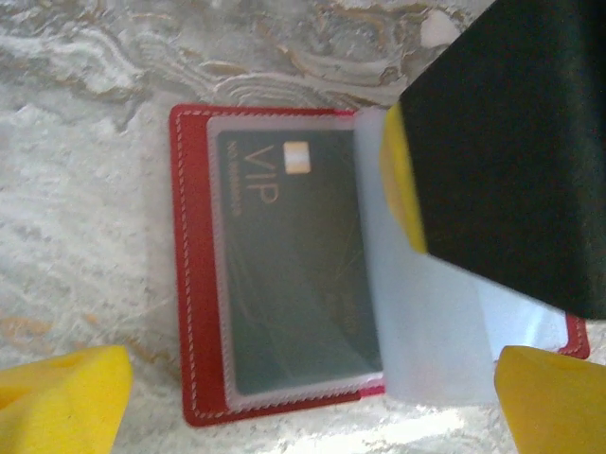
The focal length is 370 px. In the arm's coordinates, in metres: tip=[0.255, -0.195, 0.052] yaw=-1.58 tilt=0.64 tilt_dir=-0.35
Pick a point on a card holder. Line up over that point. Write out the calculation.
Card holder: at (196, 284)
Spot straight below the gripper: (290, 347)
Error right in the image ≈ -0.031 m
Error up in the image ≈ 0.021 m
Image right, in the arm's axes = (cos(yaw), sin(yaw)) = (cos(-1.58), sin(-1.58)) = (-0.009, -1.000)
Image up, in the arm's axes = (-sin(yaw), cos(yaw)) = (1.000, -0.009)
Move = error right · image right + error up · image up = -0.031 · (-0.009, -1.000) + 0.021 · (1.000, -0.009) = (0.021, 0.031) m
Target = tip + move = (0.255, -0.195) + (0.021, 0.031) = (0.276, -0.164) m
Distance to move = √(0.021² + 0.031²) = 0.037 m
Lined up to begin with (within 0.02 m)? 0.037 ≥ 0.02, so no
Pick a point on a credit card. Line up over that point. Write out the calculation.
Credit card: at (294, 284)
Spot straight below the gripper: (290, 347)
Error right in the image ≈ 0.001 m
Error up in the image ≈ 0.021 m
Image right, in the arm's axes = (cos(yaw), sin(yaw)) = (cos(-1.58), sin(-1.58)) = (-0.009, -1.000)
Image up, in the arm's axes = (-sin(yaw), cos(yaw)) = (1.000, -0.009)
Move = error right · image right + error up · image up = 0.001 · (-0.009, -1.000) + 0.021 · (1.000, -0.009) = (0.021, -0.001) m
Target = tip + move = (0.255, -0.195) + (0.021, -0.001) = (0.276, -0.196) m
Distance to move = √(0.021² + (-0.001)²) = 0.021 m
Lined up to begin with (within 0.02 m)? 0.021 ≥ 0.02, so no
